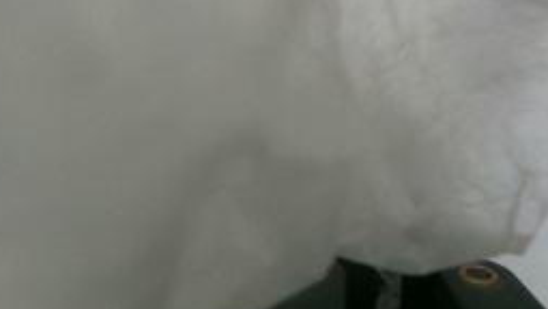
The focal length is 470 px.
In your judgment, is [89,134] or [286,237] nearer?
[286,237]

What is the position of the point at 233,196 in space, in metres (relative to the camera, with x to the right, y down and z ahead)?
(-0.010, 0.011, 0.117)

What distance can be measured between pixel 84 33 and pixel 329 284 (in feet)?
0.412

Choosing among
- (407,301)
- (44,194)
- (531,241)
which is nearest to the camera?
(407,301)

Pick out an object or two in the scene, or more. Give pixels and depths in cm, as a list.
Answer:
- crumpled translucent plastic bag [188, 84]: 14.4 cm

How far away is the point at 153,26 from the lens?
160 millimetres

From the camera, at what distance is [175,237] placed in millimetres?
114

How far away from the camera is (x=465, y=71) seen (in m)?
0.134

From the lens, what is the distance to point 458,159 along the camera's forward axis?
11.4cm

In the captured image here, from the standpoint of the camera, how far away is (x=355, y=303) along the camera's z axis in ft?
0.261

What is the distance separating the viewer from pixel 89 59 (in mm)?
152

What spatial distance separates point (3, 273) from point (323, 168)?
0.079 meters

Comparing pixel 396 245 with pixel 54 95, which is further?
pixel 54 95

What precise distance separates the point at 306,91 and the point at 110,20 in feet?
0.233

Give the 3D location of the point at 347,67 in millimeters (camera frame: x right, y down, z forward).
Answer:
(23, -27, 145)

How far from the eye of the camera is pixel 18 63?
0.499 feet

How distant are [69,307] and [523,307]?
3.65 inches

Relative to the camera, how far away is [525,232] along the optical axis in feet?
0.340
